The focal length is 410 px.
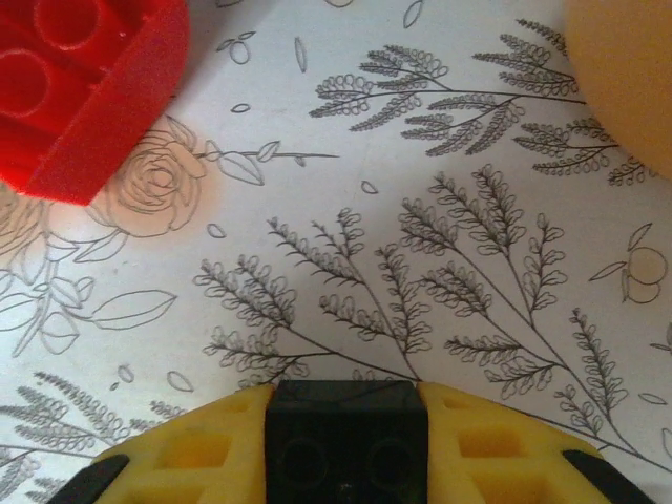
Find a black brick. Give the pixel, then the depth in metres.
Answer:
(347,457), 0.079 metres

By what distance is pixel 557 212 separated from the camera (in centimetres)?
9.7

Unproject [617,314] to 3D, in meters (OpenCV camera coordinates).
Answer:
(0.066, 0.015, 0.097)

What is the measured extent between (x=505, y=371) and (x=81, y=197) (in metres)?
0.104

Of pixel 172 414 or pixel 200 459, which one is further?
pixel 172 414

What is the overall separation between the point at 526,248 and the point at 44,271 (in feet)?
0.379

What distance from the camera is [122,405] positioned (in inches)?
3.82

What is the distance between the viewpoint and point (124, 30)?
0.248ft

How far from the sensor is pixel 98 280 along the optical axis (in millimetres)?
97

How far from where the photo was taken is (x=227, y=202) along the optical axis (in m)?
0.097

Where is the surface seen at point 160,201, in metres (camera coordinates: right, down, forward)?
(-0.043, -0.012, 0.097)

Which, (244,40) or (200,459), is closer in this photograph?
(200,459)

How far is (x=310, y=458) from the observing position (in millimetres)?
79

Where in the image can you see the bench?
(441, 210)

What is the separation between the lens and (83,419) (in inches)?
3.82

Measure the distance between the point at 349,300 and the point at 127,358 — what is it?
0.055 m

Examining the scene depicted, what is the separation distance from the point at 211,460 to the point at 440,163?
0.252 feet

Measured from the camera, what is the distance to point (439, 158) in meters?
0.097
